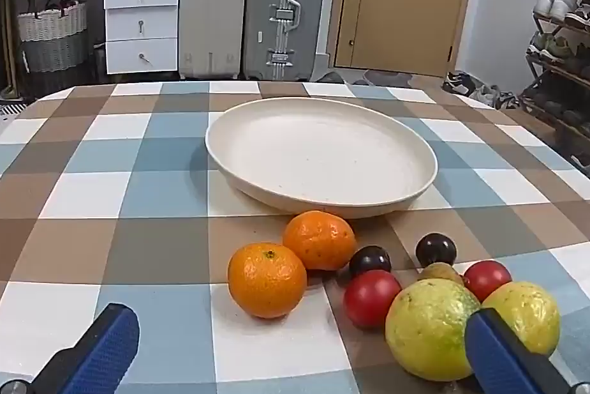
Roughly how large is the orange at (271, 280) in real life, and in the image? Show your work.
Actual size ≈ 4.6 cm
Edges: (228, 280), (306, 280)
Size in pixels = 306 − 228 = 78 px
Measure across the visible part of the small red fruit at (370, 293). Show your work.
Actual size ≈ 3.7 cm
Edges: (355, 324), (383, 270)
Size in pixels = √((383 − 355)² + (324 − 270)²) = 61 px
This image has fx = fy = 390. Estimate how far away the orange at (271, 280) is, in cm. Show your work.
Distance = focal length × actual size ÷ size in pixels = 390 × 4.6 ÷ 78 = 23.0 cm
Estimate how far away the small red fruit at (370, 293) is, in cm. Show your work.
Distance = focal length × actual size ÷ size in pixels = 390 × 3.7 ÷ 61 = 23.7 cm
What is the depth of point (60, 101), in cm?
49.1
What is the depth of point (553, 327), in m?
0.174
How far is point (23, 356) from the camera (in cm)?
17.6
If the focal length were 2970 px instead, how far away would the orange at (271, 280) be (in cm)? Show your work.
Distance = focal length × actual size ÷ size in pixels = 2970 × 4.6 ÷ 78 = 175.2 cm
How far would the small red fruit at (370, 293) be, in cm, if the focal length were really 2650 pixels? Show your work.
Distance = focal length × actual size ÷ size in pixels = 2650 × 3.7 ÷ 61 = 160.7 cm
